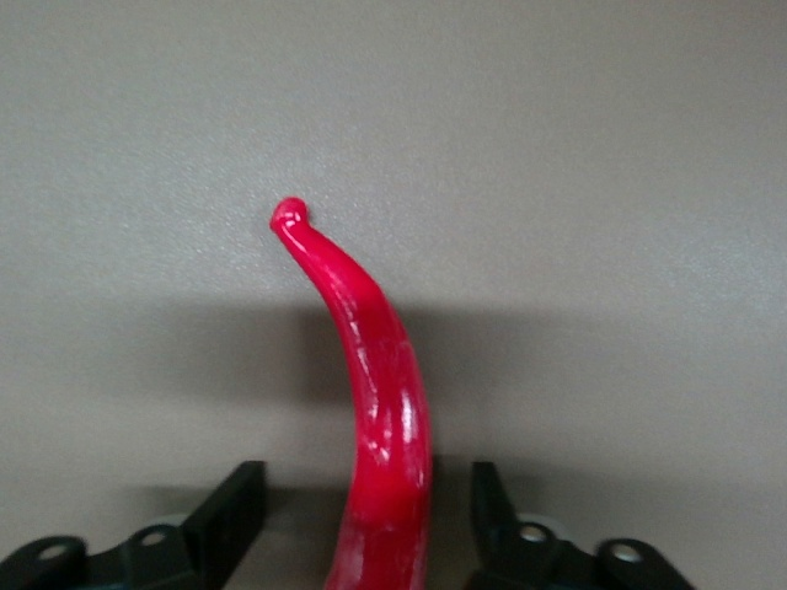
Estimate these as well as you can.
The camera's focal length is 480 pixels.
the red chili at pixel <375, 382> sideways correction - right by 0.4 cm
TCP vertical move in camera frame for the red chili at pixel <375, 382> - up
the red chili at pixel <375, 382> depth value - 13.1 cm
